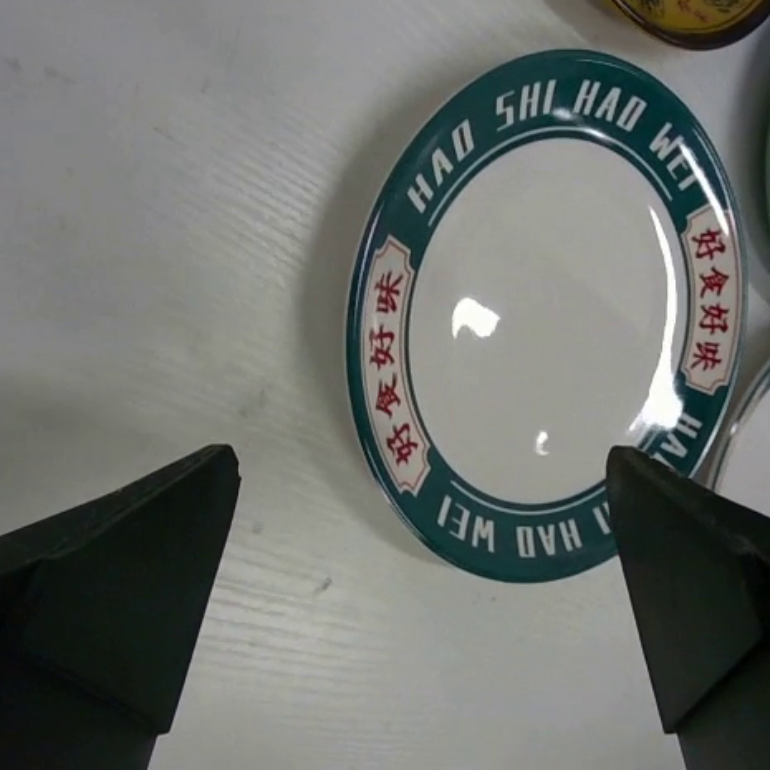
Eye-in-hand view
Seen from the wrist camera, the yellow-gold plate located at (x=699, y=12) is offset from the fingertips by ninety-eight millimetres to the right.
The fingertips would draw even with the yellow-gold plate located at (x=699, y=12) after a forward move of one hundred seventy-five millimetres.
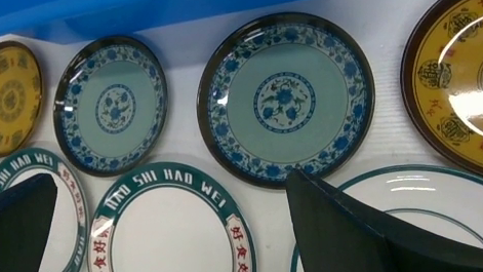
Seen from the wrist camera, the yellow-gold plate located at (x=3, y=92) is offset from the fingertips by two hundred twenty-nine millimetres to the left.
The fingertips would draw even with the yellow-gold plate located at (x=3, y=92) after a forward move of two hundred ninety-two millimetres.
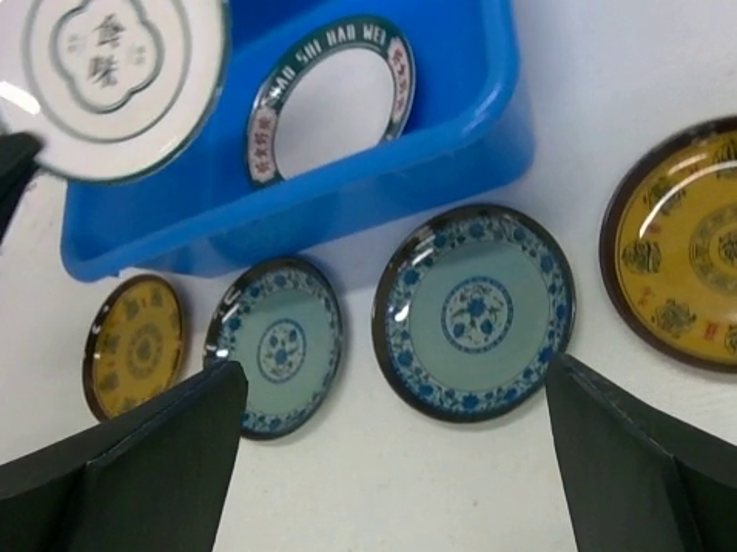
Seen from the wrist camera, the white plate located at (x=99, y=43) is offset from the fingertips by two hundred one millimetres to the left.
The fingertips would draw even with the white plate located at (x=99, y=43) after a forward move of two hundred ninety-eight millimetres.
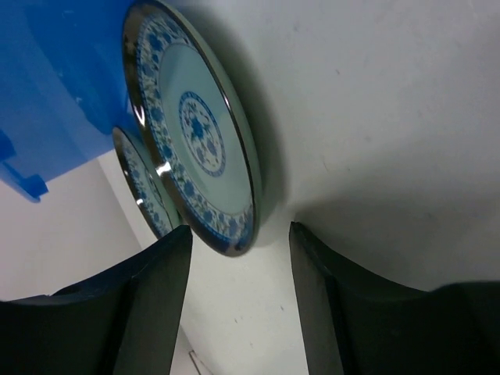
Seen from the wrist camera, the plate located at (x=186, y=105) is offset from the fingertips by thirty-four millimetres to the left.
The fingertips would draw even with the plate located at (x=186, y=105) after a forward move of seventy-eight millimetres.
